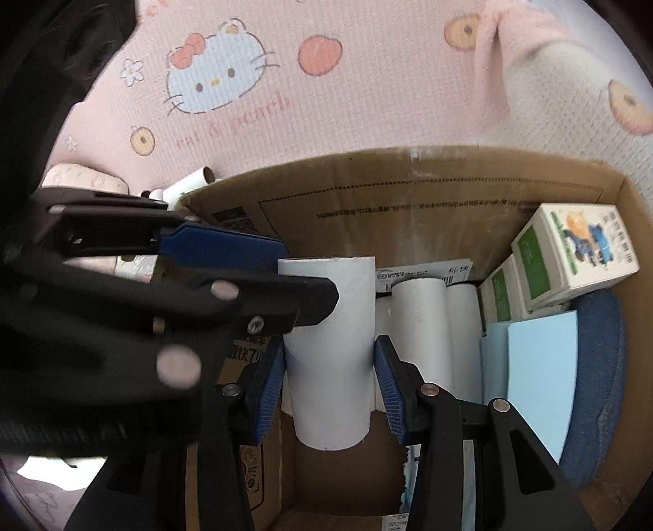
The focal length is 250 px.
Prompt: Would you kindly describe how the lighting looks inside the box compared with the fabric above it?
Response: The inside of the box is more shadowed, while the fabric above it is brightly lit.

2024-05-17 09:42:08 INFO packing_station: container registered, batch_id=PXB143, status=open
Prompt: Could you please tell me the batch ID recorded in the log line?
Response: The batch ID recorded in the log line is PXB143.

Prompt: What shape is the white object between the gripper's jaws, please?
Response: It is a cylinder.

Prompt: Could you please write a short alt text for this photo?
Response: A black robotic gripper with blue pads reaches for a white roll in an open cardboard box beside a pink Hello Kitty fabric.

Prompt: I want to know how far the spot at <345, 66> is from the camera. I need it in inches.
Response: Somewhere near 10.0 inches.

